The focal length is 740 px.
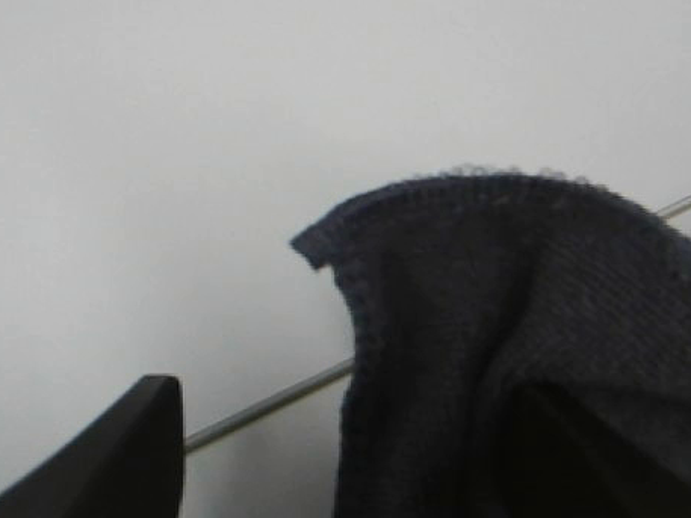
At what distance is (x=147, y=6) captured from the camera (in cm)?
27.8

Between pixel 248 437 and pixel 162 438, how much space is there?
91 mm

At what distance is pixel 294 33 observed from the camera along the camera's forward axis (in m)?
0.269

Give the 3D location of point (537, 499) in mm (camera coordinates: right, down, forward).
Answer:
(26, 33, 105)

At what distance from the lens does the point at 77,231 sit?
0.749ft

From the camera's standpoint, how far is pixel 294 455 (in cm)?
19.2

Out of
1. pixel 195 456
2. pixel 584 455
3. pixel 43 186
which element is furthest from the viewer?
pixel 43 186

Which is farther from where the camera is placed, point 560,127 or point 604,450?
point 560,127

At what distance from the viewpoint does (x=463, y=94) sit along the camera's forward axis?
253mm

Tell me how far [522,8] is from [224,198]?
13.3cm

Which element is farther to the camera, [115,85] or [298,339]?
[115,85]

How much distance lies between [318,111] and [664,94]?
4.58 inches

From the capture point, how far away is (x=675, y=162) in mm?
236

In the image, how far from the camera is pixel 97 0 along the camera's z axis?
27.9 cm

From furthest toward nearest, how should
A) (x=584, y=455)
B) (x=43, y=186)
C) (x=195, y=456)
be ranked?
(x=43, y=186) → (x=195, y=456) → (x=584, y=455)

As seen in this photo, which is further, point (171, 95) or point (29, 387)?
point (171, 95)

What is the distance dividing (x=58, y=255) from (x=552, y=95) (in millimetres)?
168

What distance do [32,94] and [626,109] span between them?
0.661 feet

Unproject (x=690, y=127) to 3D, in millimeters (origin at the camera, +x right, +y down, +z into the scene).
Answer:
(112, -43, 243)

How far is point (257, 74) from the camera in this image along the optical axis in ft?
0.851

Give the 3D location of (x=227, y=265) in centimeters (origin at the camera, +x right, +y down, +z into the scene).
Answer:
(-3.5, 0.2, 22.1)

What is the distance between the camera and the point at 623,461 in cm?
9.0

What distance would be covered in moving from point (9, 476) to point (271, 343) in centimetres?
7.3
